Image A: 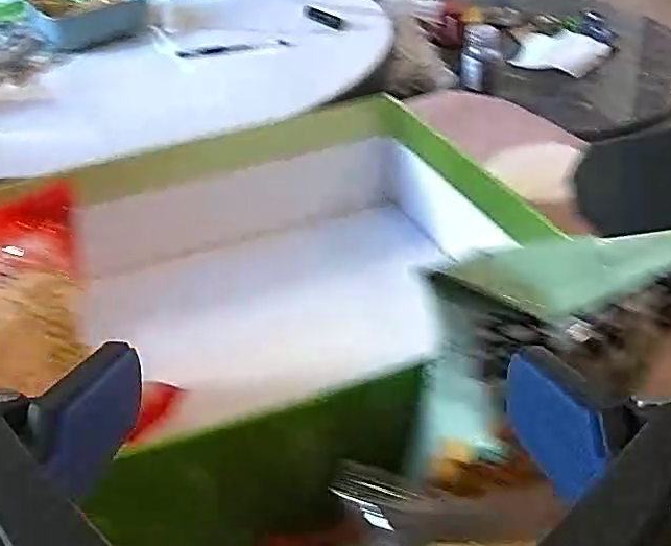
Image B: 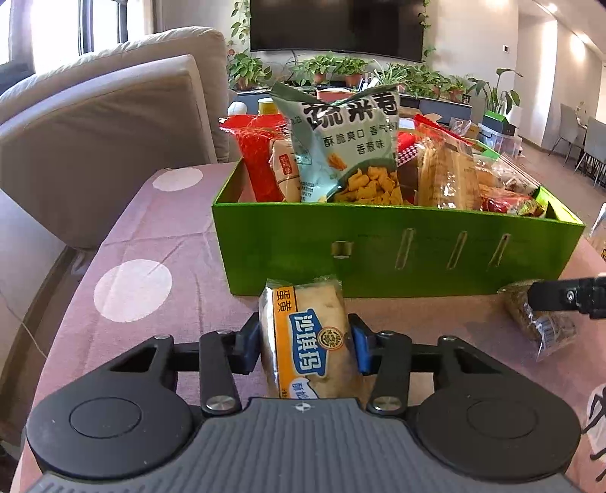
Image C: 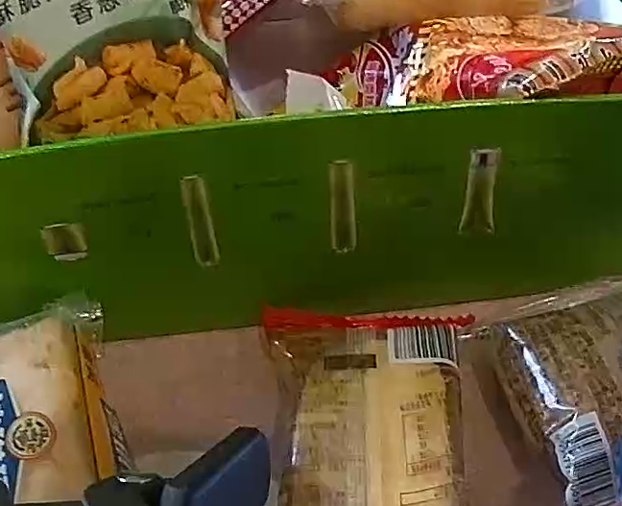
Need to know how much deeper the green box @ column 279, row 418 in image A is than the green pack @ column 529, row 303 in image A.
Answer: 1.9 inches.
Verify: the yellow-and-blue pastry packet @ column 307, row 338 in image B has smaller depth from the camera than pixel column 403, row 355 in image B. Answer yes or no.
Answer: No.
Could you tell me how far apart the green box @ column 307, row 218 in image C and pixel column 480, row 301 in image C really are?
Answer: 2.4 inches.
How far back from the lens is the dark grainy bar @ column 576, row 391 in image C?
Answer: 6.2 inches.
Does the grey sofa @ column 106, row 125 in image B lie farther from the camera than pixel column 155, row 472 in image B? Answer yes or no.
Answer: Yes.
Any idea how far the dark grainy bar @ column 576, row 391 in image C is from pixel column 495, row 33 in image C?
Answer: 4.6 inches.
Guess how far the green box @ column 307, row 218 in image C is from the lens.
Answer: 7.2 inches.
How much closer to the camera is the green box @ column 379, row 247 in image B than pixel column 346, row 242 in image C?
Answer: 1.2 inches.
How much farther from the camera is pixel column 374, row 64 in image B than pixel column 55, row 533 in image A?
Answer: 78.6 inches.
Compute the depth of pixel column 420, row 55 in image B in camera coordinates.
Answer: 80.0 inches.
